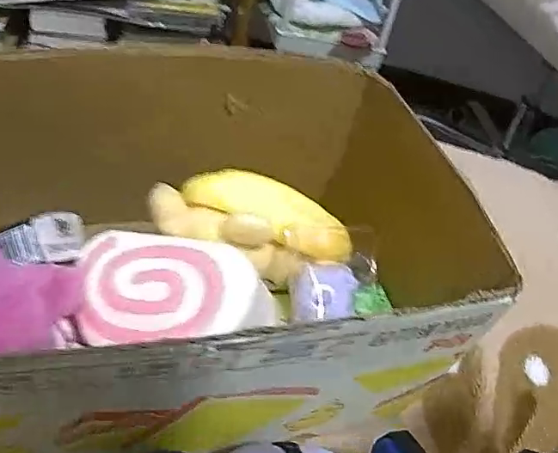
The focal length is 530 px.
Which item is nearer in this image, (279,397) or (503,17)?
(279,397)

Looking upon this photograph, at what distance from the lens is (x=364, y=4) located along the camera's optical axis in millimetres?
895

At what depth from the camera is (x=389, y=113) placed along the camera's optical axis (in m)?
0.26

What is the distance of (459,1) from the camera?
1.26 m

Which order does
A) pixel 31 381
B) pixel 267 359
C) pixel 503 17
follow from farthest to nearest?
pixel 503 17 > pixel 267 359 > pixel 31 381

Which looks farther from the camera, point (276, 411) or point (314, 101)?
point (314, 101)

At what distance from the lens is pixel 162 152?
261 mm

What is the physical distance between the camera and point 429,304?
0.24m

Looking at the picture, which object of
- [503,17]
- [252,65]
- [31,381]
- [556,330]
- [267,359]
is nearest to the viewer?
[31,381]

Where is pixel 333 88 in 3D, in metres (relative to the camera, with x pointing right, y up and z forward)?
(0.030, 0.071, 0.269)

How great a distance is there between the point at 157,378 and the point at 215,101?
0.15 m

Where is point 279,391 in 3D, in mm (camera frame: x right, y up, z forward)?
(2, -55, 173)

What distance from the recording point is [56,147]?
0.770 ft

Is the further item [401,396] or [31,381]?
[401,396]

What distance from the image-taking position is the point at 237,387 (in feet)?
0.52

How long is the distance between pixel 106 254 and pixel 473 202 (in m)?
0.15

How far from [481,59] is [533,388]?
4.267ft

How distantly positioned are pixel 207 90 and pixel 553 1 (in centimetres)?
62.4

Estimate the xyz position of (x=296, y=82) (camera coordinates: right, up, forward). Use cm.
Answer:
(1.1, 7.2, 25.9)

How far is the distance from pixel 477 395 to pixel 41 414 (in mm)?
238

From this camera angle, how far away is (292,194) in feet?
0.75

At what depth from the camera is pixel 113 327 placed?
188mm

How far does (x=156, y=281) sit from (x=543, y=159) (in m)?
1.24
